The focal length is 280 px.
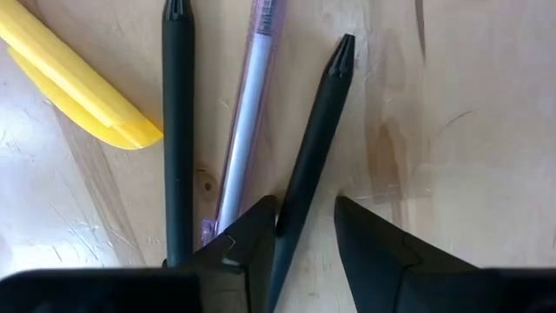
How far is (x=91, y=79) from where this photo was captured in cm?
8.8

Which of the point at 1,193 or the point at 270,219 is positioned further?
the point at 1,193

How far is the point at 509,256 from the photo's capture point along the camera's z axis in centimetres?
11.4

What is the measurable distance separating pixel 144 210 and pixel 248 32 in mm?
78

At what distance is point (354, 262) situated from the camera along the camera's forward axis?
8.4cm

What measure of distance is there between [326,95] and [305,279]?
3.06 inches

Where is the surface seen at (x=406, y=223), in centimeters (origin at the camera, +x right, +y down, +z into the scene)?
(4.9, 2.5, 11.0)

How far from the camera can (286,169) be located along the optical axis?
104mm

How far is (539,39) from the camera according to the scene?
88 mm

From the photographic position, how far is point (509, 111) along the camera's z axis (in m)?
0.096

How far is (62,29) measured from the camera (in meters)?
0.090

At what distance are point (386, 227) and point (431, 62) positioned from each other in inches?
2.21

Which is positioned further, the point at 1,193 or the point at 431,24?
the point at 1,193

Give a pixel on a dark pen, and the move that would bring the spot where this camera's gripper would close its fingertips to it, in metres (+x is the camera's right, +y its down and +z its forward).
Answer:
[314, 143], offset (0.001, -0.025, -0.015)

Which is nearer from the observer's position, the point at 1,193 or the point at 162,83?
the point at 162,83

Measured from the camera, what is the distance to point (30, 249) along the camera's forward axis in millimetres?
119

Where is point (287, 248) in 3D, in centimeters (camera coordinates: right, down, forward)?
(0.3, 3.4, 10.7)

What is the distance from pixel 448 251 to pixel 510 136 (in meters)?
0.050
